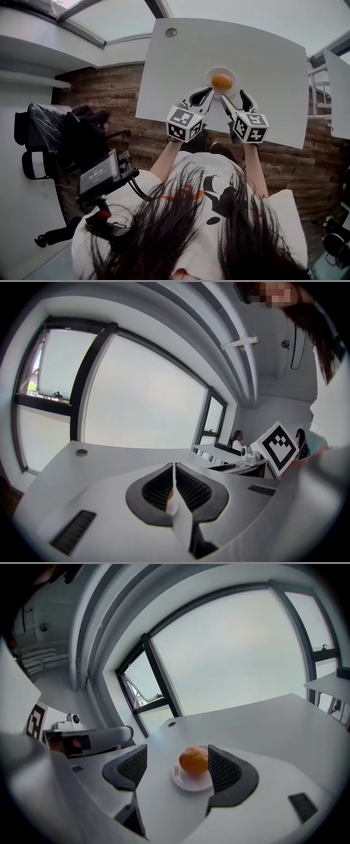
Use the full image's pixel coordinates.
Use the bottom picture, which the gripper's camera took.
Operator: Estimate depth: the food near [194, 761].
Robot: 17.0cm
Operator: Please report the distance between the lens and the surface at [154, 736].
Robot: 49.8cm
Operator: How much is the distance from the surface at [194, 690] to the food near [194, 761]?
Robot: 79.5cm
